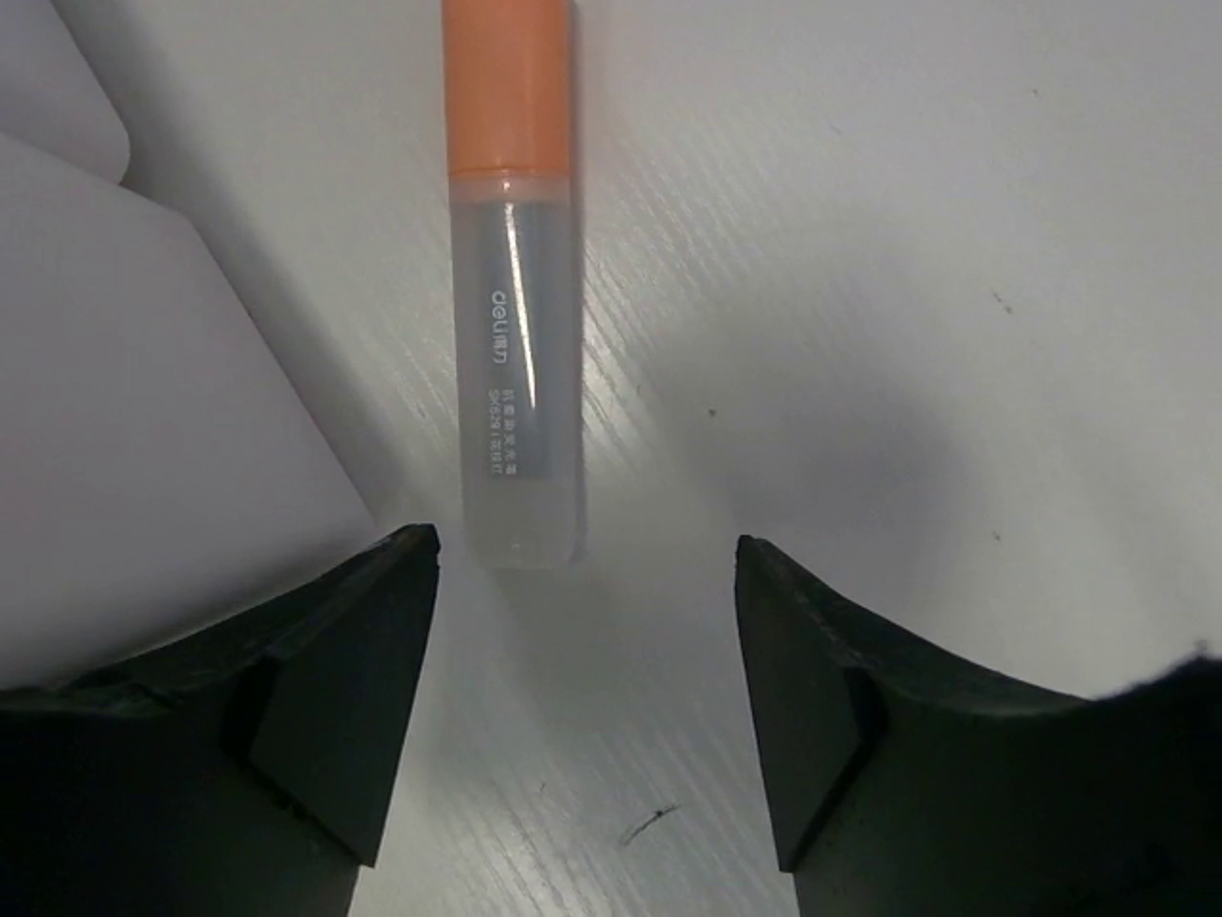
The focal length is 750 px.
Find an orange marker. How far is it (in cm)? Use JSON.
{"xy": [506, 46], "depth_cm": 13.9}
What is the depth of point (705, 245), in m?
0.155
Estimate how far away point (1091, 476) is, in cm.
15.3
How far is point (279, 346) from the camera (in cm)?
16.5
